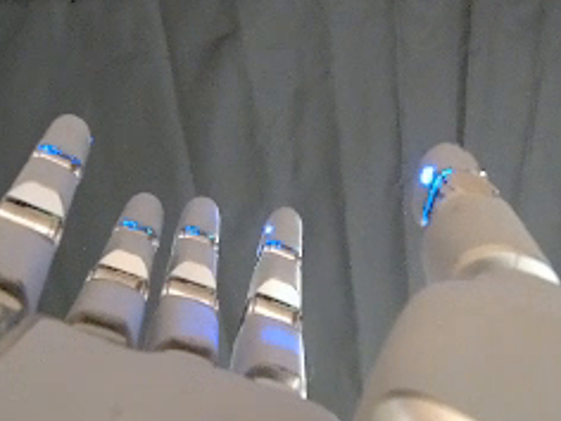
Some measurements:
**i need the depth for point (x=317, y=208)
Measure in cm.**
About 75.8 cm

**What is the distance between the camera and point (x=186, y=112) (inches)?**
About 26.7 in

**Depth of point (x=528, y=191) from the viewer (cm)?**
About 80.3 cm

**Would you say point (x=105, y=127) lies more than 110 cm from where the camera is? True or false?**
False

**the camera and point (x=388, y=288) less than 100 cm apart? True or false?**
True

